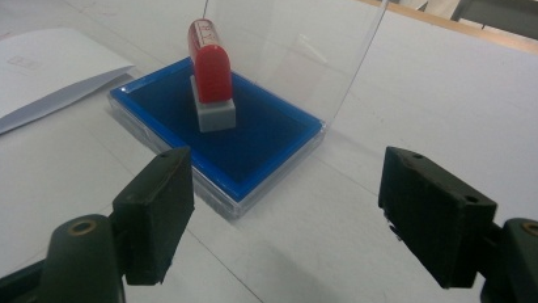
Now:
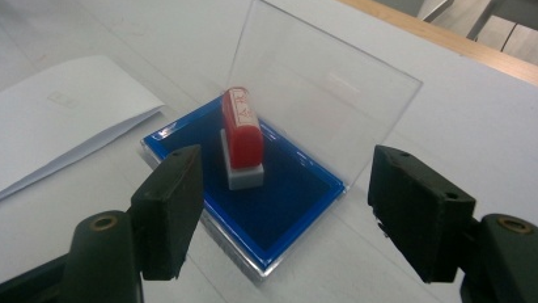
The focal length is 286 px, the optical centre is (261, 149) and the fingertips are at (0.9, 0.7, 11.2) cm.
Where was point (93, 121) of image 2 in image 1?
[56, 79]
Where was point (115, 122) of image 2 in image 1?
[80, 79]
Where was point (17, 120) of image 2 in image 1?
out of view
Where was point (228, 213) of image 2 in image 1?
[199, 152]
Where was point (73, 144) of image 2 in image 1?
[34, 100]
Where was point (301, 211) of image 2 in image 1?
[276, 148]
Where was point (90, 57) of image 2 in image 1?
[57, 28]
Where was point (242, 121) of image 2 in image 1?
[207, 42]
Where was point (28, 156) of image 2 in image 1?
out of view
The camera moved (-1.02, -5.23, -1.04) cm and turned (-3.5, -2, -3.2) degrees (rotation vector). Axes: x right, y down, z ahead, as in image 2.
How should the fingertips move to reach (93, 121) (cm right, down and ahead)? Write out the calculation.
Match in image 1: (56, 79)
Lens distortion: small
Corrected for the turn = (56, 79) rotated by (3.5, 2, 3.2) degrees = (72, 51)
Shift in y = 51 - 121 = -70 px
Pixels from centre = 51 - 149 = -98 px
Depth = (focal length * move down - pixels from centre * move ahead) / shift = (286 * (-5.23) - (-98) * (-1.04)) / (-70) = (-1495.78 - 101.92) / (-70) = -1597.7 / (-70) = 22.8 cm
Right of the camera ≈ -13.5 cm
Down from the camera ≈ -2.2 cm
From the fingertips = (right, down, depth) - fingertips = (-13.5, -2.2, 22.8) - (0.9, 0.7, 11.2) = (-14.4, -2.9, 11.6) cm
Between the fingers? no
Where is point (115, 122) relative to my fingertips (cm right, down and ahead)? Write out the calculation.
Match in image 1: (80, 79)
Lens distortion: small
Corrected for the turn = (80, 79) rotated by (3.5, 2, 3.2) degrees = (95, 52)
Shift in y = 52 - 122 = -70 px
Pixels from centre = 52 - 149 = -97 px
Depth = (focal length * move down - pixels from centre * move ahead) / shift = (286 * (-5.23) - (-97) * (-1.04)) / (-70) = (-1495.78 - 100.88) / (-70) = -1596.66 / (-70) = 22.8 cm
Right of the camera = (x - centre x) * depth / focal length = (115 - 261) * 22.8 / 286 = -11.6 cm
Down from the camera = (y - centre y) * depth / focal length = (122 - 149) * 22.8 / 286 = -2.2 cm
From the fingertips = (right, down, depth) - fingertips = (-11.6, -2.2, 22.8) - (0.9, 0.7, 11.2) = (-12.5, -2.9, 11.6) cm
Between the fingers? no
